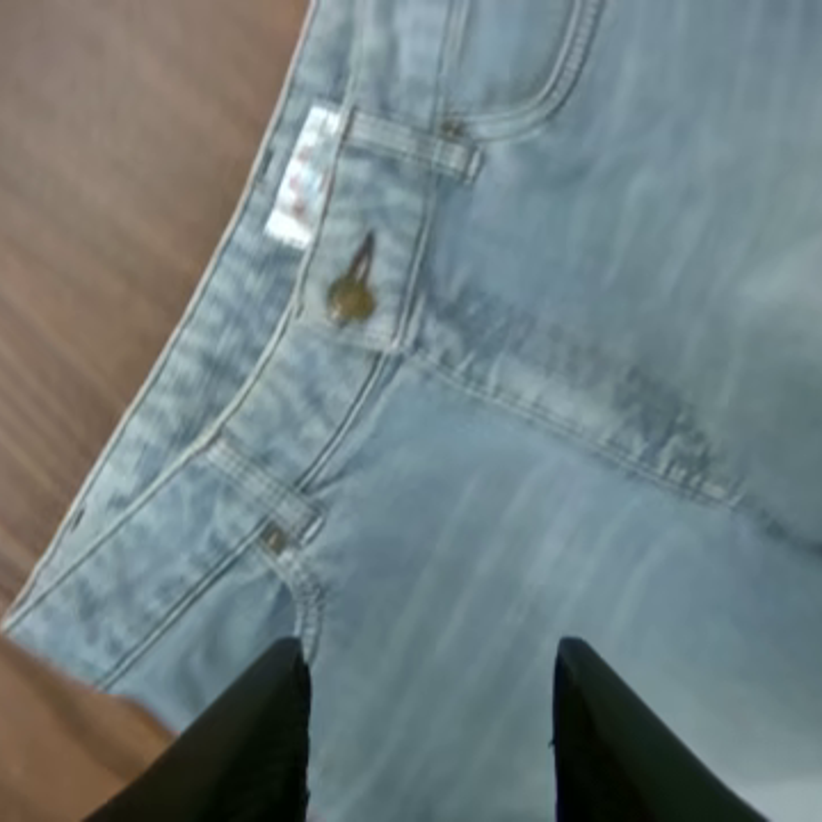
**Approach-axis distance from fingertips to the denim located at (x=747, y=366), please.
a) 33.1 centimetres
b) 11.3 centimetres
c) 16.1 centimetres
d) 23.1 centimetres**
d

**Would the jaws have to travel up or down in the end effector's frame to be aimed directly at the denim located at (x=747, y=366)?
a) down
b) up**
a

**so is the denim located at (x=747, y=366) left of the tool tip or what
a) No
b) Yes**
a

